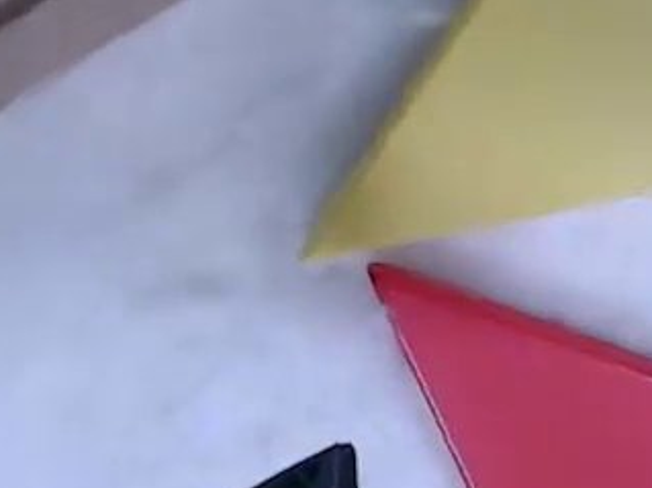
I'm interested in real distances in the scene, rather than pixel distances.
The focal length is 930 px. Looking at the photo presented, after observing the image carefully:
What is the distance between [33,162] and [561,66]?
8.6 centimetres

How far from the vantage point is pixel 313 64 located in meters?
0.15

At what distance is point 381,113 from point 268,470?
72mm

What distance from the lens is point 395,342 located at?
0.559 feet

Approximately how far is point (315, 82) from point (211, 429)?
67mm

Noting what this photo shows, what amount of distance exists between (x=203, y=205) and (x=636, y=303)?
0.08 meters

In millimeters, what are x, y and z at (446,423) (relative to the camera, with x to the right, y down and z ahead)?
(22, 33, 168)

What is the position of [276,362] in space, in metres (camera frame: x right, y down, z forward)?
(-0.009, 0.022, 0.169)

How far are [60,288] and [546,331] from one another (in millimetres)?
86

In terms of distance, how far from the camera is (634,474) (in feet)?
0.57

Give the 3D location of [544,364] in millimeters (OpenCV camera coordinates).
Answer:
(40, 22, 165)

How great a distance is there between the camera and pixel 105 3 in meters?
0.14

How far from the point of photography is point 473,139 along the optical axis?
6.01 inches

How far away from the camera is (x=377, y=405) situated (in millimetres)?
175

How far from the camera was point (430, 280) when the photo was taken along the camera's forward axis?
16.4cm

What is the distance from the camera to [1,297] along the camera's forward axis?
0.525 ft

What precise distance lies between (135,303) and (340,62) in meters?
0.05

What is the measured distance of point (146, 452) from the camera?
6.79 inches
